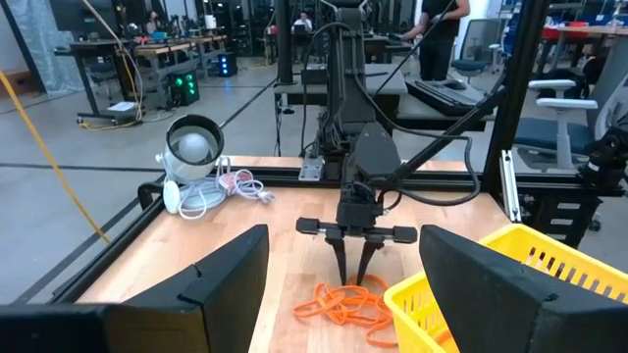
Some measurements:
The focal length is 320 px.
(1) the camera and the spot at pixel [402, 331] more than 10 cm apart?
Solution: yes
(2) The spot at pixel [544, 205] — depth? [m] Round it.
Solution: 0.71 m
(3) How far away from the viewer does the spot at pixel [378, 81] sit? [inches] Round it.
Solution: 44 in
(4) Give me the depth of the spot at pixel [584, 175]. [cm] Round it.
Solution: 72 cm
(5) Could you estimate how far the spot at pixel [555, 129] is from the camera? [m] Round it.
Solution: 1.81 m
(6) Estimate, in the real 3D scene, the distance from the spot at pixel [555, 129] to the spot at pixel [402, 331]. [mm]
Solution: 2120 mm
